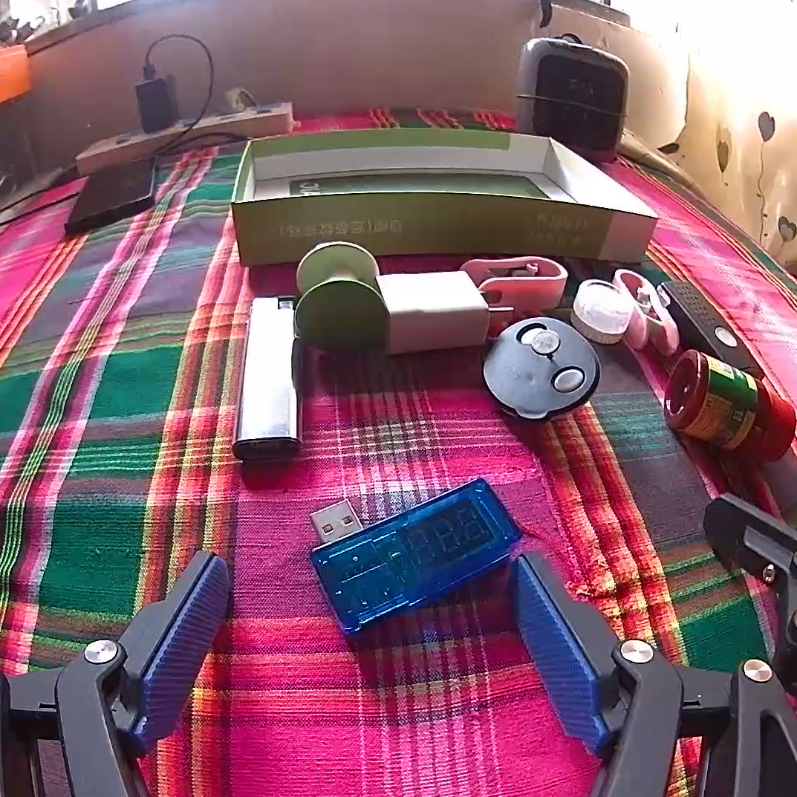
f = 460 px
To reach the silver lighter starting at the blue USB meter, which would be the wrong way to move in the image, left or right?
Right

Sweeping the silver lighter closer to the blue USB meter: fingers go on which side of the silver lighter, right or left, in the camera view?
Left

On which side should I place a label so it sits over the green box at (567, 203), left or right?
Right

